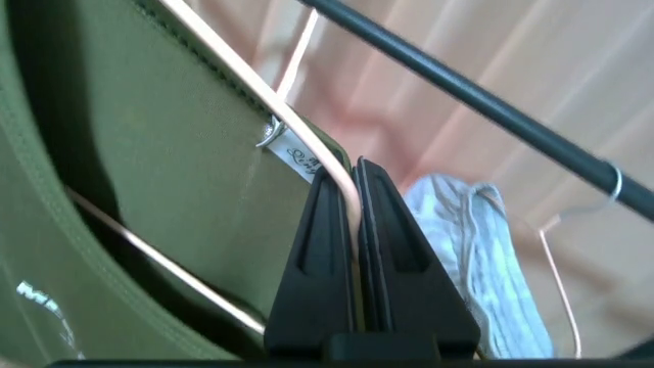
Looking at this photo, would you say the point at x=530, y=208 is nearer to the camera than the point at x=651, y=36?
No.
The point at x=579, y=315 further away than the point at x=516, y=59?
Yes.
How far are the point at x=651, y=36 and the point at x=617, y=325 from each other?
Approximately 48.5 centimeters.
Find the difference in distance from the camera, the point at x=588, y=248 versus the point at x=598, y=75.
Approximately 10.9 centimeters.
